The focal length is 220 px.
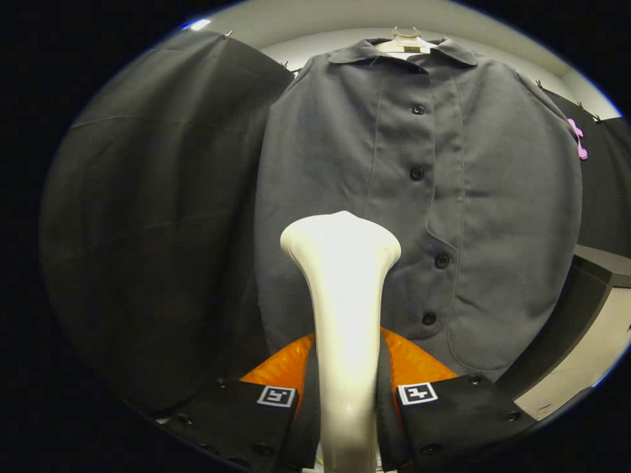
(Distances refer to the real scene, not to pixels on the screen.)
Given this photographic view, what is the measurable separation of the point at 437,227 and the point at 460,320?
13.0 centimetres

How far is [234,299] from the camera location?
909 mm

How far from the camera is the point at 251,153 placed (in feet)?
2.922

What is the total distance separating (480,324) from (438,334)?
2.11 inches

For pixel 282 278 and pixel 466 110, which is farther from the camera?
pixel 282 278

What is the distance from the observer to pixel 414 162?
215 mm

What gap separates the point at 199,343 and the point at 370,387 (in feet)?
3.087

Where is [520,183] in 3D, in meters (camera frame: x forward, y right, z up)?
(0.157, 0.234, 0.077)

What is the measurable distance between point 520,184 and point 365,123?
0.696 ft

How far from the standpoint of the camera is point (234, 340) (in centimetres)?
89.8

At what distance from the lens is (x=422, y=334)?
210 mm

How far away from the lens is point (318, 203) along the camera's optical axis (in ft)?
0.893

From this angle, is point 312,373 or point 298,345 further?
point 298,345

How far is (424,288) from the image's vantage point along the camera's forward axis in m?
0.215

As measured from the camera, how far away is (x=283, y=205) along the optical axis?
287 mm

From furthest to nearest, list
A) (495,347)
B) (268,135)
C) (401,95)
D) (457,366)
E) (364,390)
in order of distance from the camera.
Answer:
(268,135)
(401,95)
(457,366)
(495,347)
(364,390)

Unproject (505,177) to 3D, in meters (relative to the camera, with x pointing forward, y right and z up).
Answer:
(0.167, 0.214, 0.084)

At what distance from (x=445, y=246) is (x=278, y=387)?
0.729ft

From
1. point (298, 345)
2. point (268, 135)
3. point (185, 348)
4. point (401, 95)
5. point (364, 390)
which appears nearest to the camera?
point (364, 390)

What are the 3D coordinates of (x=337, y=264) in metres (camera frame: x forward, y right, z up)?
(0.127, 0.013, -0.019)

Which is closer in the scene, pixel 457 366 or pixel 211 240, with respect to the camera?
pixel 457 366

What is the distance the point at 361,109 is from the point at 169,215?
0.662 m

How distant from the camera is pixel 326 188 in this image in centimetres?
26.5
